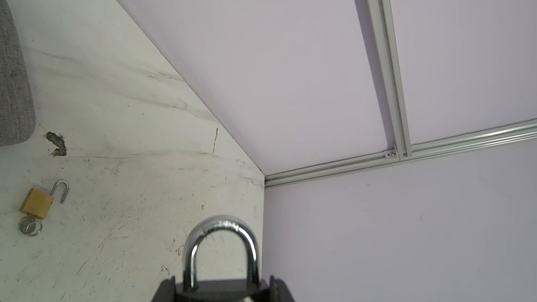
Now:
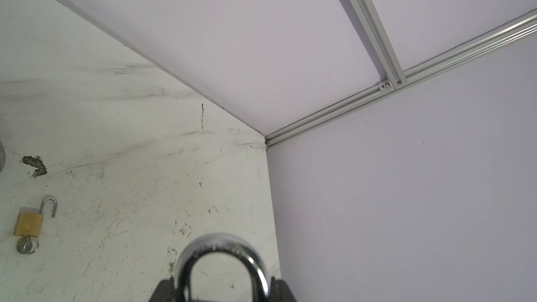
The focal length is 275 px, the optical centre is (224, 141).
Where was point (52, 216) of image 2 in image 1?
[60, 202]
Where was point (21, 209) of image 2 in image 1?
[33, 186]
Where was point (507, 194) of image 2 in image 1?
[498, 286]
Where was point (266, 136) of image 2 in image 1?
[266, 176]
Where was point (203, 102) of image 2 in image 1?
[218, 126]
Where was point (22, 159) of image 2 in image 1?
[46, 134]
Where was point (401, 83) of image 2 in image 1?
[406, 156]
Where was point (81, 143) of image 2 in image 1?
[104, 134]
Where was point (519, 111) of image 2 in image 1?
[515, 208]
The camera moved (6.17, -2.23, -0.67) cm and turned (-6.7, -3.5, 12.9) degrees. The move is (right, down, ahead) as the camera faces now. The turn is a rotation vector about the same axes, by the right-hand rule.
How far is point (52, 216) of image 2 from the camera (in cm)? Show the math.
Match in image 1: (60, 202)
Lens distortion: small
Without the rotation = (60, 202) rotated by (6.7, 3.5, -12.9) degrees = (99, 199)
Parallax in x = 99 - 52 = 47 px
Pixels from centre = 99 - 224 = -125 px
Depth = (focal length × move right - pixels from centre × move ahead) / parallax = (275 × 6.17 - (-125) × (-0.67)) / 47 = (1696.75 - 83.75) / 47 = 1613 / 47 = 34.3 cm
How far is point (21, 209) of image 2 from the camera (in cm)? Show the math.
Match in image 1: (33, 186)
Lens distortion: small
Without the rotation = (33, 186) rotated by (6.7, 3.5, -12.9) degrees = (71, 190)
Parallax in x = 71 - 21 = 50 px
Pixels from centre = 71 - 224 = -153 px
Depth = (focal length × move right - pixels from centre × move ahead) / parallax = (275 × 6.17 - (-153) × (-0.67)) / 50 = (1696.75 - 102.51) / 50 = 1594.24 / 50 = 31.9 cm
